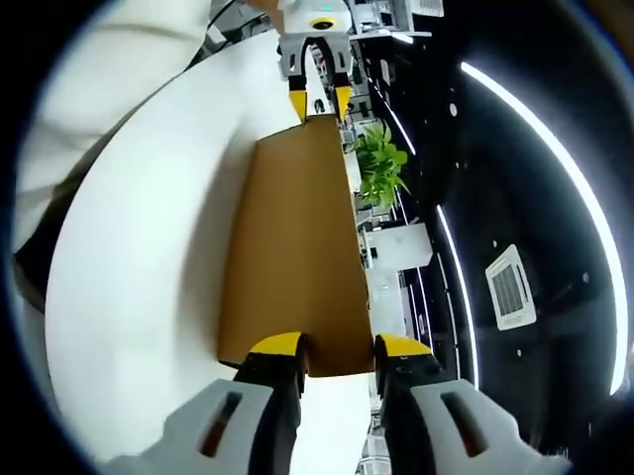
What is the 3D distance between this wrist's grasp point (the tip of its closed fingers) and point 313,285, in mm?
36

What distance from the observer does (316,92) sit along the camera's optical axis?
954mm

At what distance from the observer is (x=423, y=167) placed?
4471 mm

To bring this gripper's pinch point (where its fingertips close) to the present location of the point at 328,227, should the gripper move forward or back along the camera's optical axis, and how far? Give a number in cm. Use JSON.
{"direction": "forward", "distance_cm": 2.8}

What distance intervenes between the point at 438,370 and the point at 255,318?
124 millimetres

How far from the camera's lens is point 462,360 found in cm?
368.6

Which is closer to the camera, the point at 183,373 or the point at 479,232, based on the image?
the point at 183,373

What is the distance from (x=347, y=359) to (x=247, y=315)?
8.1 cm

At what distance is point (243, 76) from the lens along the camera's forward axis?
228 millimetres

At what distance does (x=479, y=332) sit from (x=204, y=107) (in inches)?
168.46

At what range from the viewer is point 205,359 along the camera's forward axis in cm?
11.9

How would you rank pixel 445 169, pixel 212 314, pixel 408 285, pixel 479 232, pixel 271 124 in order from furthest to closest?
pixel 408 285 > pixel 445 169 > pixel 479 232 > pixel 271 124 > pixel 212 314

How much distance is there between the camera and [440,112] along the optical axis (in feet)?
9.58

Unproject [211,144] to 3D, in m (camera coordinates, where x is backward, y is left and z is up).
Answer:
(-0.169, 0.124, 0.097)

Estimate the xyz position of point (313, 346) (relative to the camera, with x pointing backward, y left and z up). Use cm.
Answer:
(-11.5, 1.2, -6.5)

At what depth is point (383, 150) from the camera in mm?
771

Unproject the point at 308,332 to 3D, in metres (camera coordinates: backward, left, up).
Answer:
(-0.121, 0.016, -0.058)

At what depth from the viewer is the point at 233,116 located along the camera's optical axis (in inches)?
8.22

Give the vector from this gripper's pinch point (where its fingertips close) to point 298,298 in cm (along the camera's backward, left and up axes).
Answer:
(-0.7, 3.5, 1.6)

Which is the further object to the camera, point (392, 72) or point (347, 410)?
point (392, 72)

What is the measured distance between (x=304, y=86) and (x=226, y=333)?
28.7 cm

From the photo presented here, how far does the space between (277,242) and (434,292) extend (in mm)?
6068

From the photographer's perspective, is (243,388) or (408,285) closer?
(243,388)

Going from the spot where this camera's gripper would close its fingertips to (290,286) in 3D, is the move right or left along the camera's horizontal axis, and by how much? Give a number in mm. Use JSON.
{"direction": "left", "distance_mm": 41}

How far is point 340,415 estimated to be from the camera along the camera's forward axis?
1.242 ft

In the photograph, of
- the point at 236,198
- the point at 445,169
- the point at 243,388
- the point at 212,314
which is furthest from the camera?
the point at 445,169

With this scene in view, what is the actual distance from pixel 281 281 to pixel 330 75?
26.8 cm
